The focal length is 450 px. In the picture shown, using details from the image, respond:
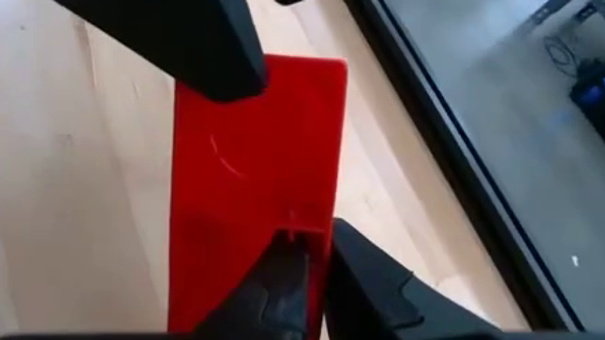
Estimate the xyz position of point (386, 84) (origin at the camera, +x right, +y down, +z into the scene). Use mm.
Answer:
(56, -58, 307)

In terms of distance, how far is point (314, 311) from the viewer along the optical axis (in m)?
0.09

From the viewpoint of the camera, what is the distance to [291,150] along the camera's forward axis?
0.09 meters

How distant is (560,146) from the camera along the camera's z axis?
2295 mm

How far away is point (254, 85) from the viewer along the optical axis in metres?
0.08

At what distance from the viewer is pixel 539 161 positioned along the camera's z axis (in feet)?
7.05

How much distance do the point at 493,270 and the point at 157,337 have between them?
0.27 metres

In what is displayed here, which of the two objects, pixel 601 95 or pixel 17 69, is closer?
pixel 17 69

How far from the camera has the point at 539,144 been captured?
221.3 centimetres

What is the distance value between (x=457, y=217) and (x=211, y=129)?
8.85 inches

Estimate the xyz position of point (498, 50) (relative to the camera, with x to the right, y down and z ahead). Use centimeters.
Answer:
(104.4, -64.5, 247.2)

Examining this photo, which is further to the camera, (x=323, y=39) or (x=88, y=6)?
(x=323, y=39)

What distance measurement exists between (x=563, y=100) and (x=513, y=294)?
2645 millimetres

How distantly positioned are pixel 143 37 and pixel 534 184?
222.5 cm

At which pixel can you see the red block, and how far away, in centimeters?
(266, 176), 8.7 centimeters

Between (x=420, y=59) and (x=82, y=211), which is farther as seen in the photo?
(x=420, y=59)

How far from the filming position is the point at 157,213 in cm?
18.8

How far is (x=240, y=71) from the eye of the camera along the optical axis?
3.02 inches
